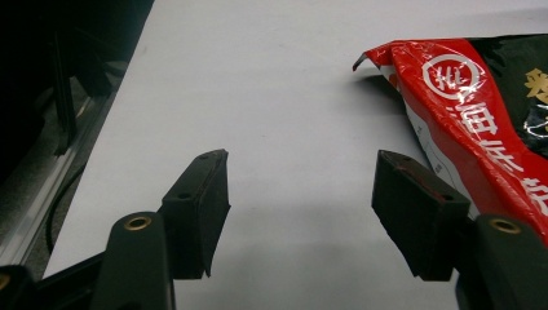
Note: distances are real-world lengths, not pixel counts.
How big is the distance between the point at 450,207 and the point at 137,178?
13.3 cm

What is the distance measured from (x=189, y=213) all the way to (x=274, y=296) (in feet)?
0.19

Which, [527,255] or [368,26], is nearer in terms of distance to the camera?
[527,255]

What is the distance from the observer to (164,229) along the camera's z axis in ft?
0.22

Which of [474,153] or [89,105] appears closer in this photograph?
[474,153]

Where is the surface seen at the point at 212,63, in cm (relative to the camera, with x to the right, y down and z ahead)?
(-4.4, -6.7, 20.6)

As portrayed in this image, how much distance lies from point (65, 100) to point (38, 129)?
0.15 metres

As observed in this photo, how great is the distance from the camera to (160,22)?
25.1cm

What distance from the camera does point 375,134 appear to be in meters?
0.15

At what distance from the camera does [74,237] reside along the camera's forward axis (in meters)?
0.12

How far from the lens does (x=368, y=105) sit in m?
0.17

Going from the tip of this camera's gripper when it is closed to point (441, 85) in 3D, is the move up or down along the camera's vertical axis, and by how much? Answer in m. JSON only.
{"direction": "up", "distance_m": 0.039}

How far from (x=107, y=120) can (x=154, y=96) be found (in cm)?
3.2

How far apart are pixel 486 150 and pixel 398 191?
0.07m

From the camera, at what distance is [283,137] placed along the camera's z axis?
0.16 metres

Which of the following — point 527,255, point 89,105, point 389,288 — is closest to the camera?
point 527,255

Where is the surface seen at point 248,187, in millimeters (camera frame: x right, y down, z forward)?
(-12, 16, 135)

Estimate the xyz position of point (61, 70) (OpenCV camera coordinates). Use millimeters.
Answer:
(-795, -316, 1041)

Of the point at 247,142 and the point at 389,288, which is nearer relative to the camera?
the point at 389,288

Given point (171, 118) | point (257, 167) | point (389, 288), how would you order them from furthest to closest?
point (171, 118)
point (257, 167)
point (389, 288)

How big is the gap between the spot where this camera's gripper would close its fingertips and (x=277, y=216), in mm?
26

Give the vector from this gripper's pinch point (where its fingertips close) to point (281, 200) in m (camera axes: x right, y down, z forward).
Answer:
(-0.007, 0.015, 0.018)

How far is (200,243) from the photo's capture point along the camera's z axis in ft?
0.23

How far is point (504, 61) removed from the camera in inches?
5.50

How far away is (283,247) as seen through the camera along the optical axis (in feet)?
0.38

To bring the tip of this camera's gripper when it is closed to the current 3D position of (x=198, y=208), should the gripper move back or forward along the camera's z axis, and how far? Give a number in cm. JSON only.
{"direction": "back", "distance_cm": 4.4}
